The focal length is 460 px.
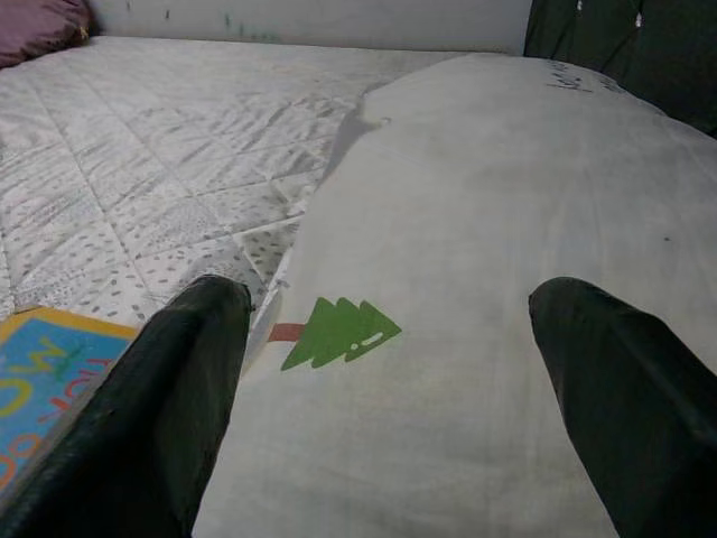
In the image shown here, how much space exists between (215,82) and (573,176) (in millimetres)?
949

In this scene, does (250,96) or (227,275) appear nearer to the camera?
(227,275)

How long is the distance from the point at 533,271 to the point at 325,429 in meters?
0.099

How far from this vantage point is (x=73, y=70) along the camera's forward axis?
1074 millimetres

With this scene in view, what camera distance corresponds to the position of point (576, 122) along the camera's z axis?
0.267m

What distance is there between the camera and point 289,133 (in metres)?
0.746

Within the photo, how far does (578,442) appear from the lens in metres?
0.086

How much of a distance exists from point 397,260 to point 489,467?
0.096 meters

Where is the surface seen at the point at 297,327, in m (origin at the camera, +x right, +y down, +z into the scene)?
(-0.027, 0.028, 0.199)

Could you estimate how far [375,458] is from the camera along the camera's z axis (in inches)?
5.89

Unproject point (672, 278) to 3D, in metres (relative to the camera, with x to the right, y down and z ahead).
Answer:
(0.117, 0.006, 0.171)

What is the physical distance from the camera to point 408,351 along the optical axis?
169 mm

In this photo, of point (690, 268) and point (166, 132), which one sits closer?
point (690, 268)

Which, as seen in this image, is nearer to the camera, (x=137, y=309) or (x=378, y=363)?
(x=378, y=363)

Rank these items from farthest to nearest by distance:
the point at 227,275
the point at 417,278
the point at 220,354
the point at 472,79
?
1. the point at 227,275
2. the point at 472,79
3. the point at 417,278
4. the point at 220,354

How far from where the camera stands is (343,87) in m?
0.964

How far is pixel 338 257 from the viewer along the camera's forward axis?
0.228 m

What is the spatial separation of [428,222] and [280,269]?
0.859 feet

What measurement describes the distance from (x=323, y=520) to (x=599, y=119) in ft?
0.860

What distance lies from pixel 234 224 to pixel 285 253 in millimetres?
81

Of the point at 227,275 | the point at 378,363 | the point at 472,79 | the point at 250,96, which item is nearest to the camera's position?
the point at 378,363

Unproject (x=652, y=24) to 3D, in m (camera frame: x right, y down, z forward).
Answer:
(0.335, -0.274, 0.527)

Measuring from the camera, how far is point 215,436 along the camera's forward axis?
0.271 ft
